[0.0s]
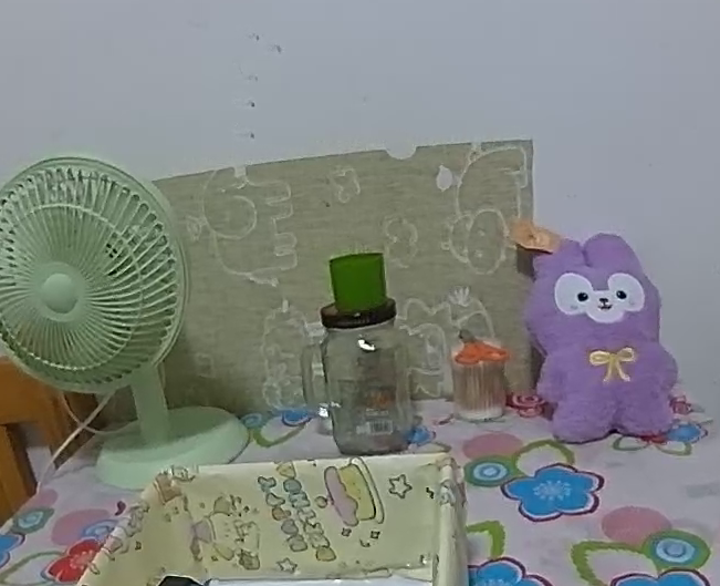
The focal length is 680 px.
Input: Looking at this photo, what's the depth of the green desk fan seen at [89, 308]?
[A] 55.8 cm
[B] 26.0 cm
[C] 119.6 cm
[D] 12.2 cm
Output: A
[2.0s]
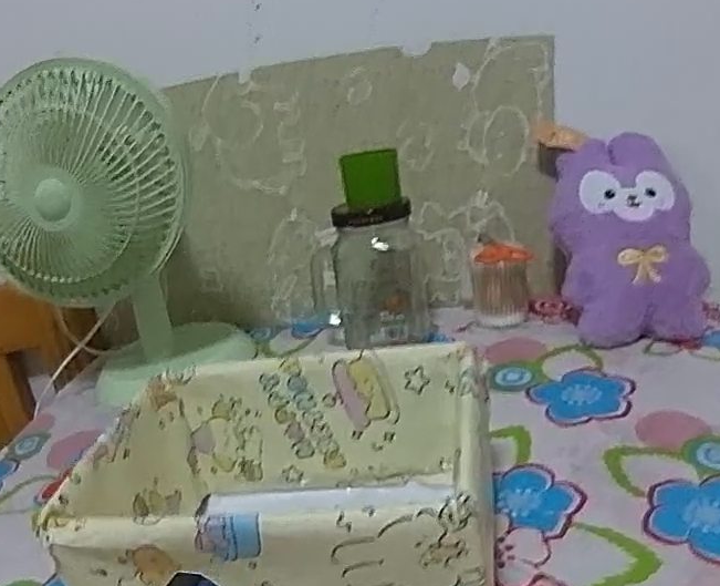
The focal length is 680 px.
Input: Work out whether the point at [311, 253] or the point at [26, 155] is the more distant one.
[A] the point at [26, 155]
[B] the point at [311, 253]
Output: B
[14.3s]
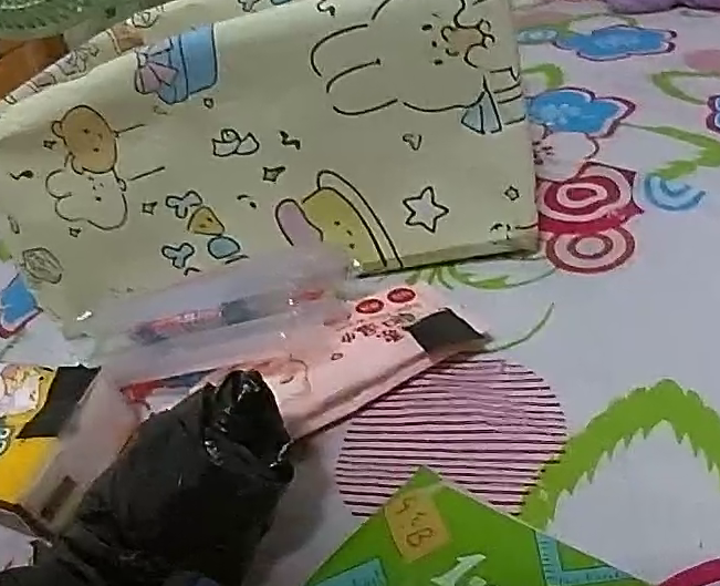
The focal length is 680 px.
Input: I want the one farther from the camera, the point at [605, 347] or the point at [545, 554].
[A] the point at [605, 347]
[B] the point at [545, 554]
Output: A
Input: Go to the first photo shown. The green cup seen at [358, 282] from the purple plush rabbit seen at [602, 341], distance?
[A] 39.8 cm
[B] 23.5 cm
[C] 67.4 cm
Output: B
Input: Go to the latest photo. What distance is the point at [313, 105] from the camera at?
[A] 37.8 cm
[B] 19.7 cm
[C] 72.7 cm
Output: B
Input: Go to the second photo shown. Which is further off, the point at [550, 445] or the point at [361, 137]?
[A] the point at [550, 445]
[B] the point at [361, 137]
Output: B
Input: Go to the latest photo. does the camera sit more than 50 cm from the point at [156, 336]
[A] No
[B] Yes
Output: A
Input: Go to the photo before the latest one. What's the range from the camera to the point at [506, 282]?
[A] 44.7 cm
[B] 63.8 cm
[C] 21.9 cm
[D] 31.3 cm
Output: B
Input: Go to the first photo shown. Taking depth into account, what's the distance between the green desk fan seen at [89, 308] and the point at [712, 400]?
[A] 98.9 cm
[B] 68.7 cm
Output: B
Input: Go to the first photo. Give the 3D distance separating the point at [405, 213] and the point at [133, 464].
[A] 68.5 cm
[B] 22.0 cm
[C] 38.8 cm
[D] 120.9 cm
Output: C
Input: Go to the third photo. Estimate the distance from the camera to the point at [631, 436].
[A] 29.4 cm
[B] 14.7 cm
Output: B
